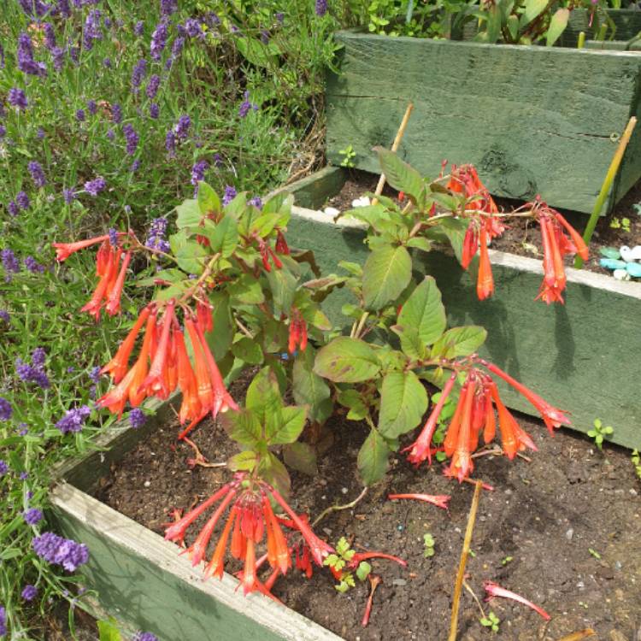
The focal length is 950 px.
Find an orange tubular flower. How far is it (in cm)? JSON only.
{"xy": [161, 360], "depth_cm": 69.7}
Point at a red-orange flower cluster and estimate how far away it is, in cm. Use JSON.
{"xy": [247, 531], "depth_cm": 72.9}
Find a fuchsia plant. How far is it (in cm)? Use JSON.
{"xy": [307, 355], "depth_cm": 86.8}
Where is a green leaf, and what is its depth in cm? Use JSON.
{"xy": [311, 387], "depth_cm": 86.1}
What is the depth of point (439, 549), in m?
0.895
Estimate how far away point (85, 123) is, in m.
1.098
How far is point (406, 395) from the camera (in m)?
0.809
